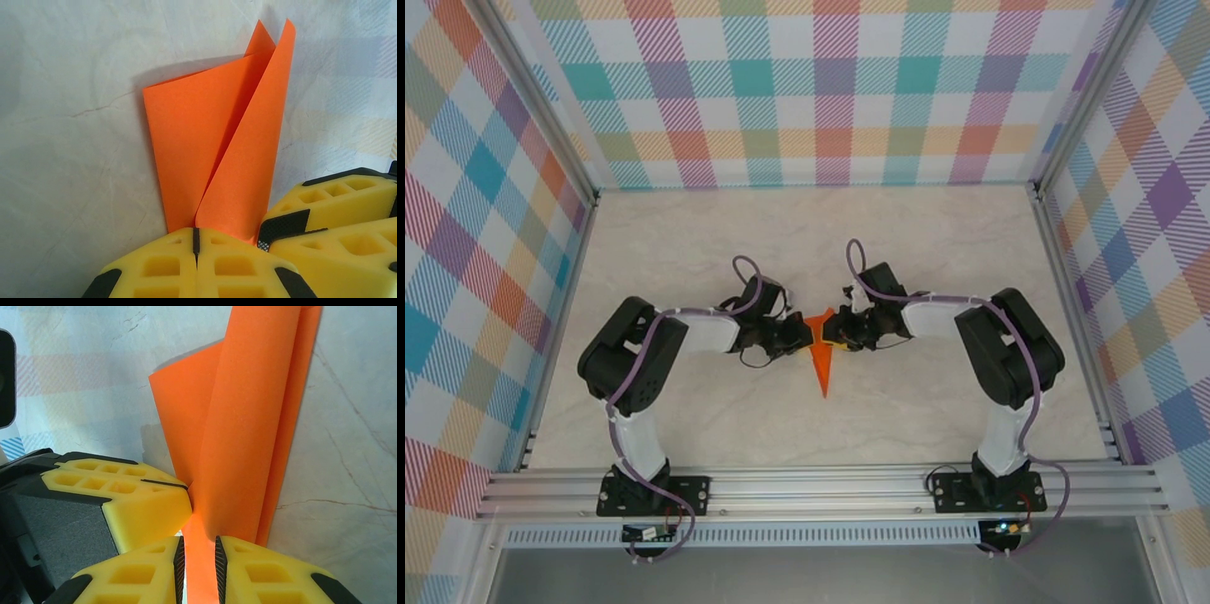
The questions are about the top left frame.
Q: With a tolerance of 0.6 in, is the gripper pointed at the paper plane at x=211, y=142?
A: no
Q: Distance the end effector must still advance to draw level with the paper plane at x=211, y=142? Answer in a sentence.
A: Moving straight along its axis, the tool tip reaches the level of the paper plane at x=211, y=142 after 0.4 in.
